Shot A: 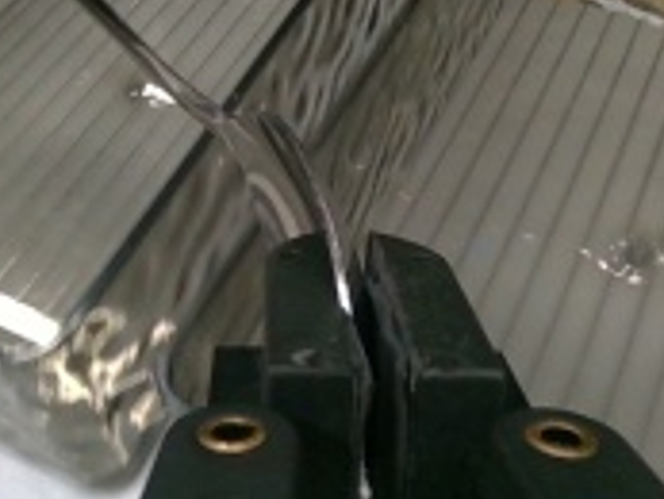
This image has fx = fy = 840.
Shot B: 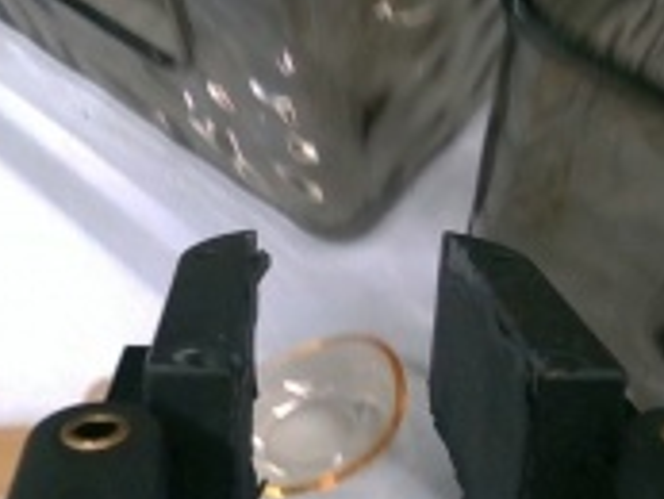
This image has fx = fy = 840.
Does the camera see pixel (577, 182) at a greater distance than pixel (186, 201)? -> no
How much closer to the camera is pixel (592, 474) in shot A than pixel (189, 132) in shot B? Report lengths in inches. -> 4
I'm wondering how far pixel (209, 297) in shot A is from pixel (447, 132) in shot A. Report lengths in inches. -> 6
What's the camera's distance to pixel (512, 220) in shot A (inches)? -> 10
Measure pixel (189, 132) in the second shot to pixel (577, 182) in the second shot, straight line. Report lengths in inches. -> 4
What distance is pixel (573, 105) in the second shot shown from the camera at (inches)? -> 4
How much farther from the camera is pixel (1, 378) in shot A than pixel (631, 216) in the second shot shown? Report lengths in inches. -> 2
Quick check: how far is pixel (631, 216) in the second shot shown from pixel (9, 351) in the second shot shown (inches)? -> 5
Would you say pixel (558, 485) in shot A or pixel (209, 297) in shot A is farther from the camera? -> pixel (209, 297) in shot A
